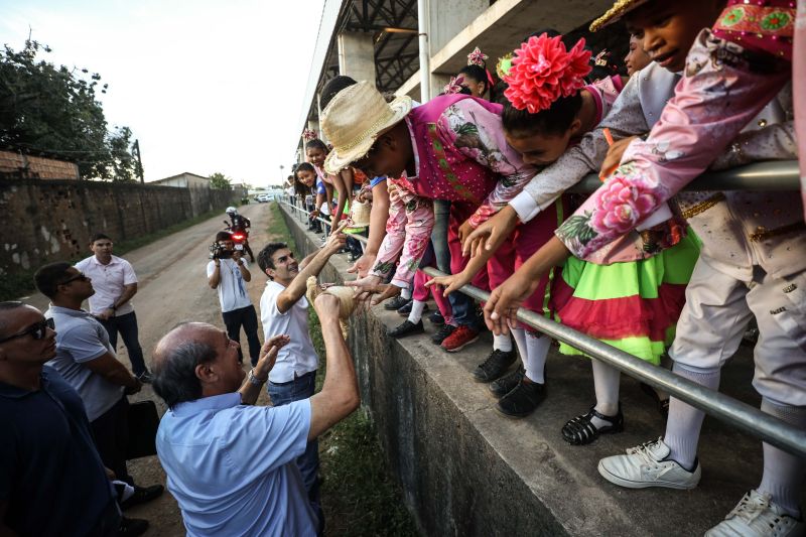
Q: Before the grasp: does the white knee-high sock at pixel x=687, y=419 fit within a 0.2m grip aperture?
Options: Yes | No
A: Yes
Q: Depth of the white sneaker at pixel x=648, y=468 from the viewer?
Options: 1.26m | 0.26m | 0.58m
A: 1.26m
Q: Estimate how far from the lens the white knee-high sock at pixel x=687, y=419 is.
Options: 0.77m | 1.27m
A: 1.27m
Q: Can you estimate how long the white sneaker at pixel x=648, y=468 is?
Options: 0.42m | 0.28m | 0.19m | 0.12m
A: 0.28m
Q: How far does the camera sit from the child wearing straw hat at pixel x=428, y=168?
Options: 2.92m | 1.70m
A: 1.70m
